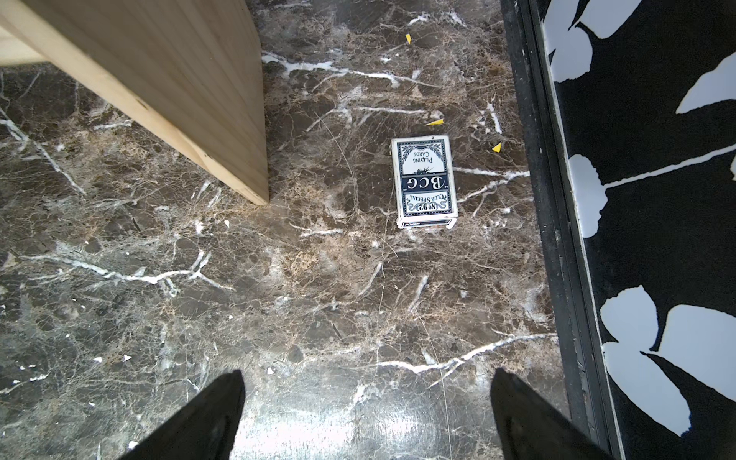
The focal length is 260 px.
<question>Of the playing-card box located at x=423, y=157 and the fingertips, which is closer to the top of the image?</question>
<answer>The playing-card box located at x=423, y=157 is closer to the top edge than the fingertips.</answer>
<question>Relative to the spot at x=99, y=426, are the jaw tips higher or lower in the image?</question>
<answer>The jaw tips are higher in the image.</answer>
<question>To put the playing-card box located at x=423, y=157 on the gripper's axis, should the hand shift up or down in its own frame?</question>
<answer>Shift up.</answer>
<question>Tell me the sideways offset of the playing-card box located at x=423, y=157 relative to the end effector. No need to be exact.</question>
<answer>Looks like 6 cm to the right.</answer>
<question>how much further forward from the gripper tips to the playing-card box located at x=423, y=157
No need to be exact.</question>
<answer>The playing-card box located at x=423, y=157 is 23 cm ahead.</answer>
